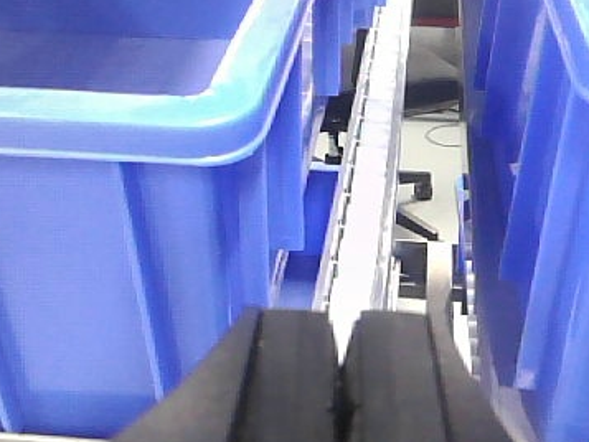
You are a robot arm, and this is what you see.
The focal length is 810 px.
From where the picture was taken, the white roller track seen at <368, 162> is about five hundred forty millimetres away.
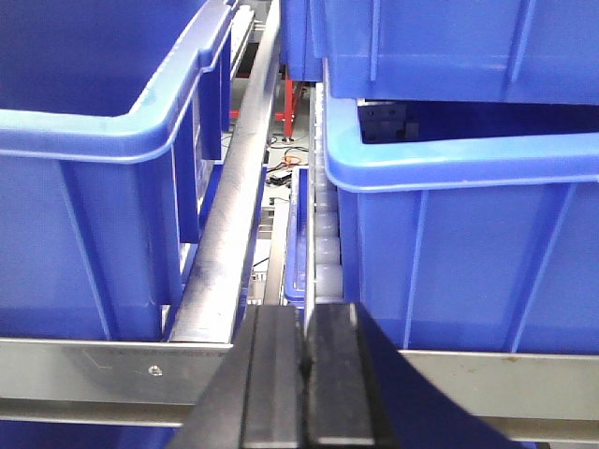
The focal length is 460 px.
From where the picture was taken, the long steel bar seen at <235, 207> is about four hundred seven millimetres away.
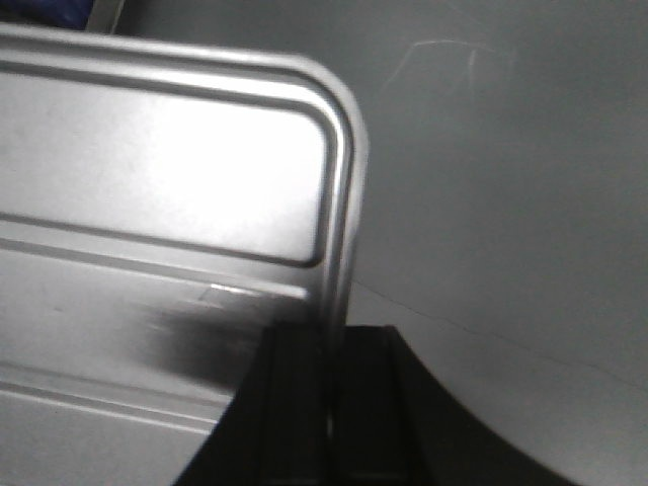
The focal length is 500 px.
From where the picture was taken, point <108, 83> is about one hundred eighteen millimetres away.
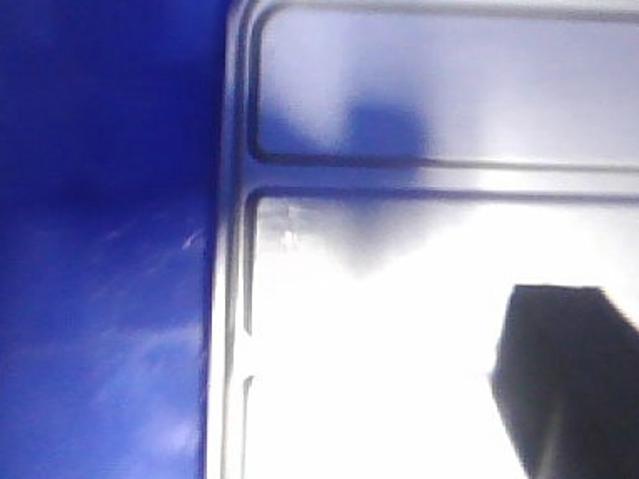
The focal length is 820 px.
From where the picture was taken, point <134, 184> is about one hundred seventy-two millimetres away.
